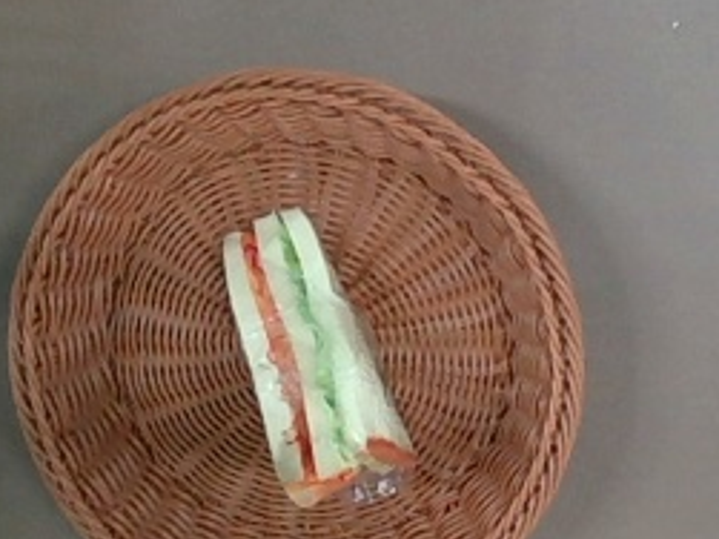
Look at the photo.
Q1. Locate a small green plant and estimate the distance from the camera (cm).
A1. This image doesn't seem to have a small green plant in it.

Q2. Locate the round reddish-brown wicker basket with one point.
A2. 127,414

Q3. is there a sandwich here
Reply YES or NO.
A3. YES.

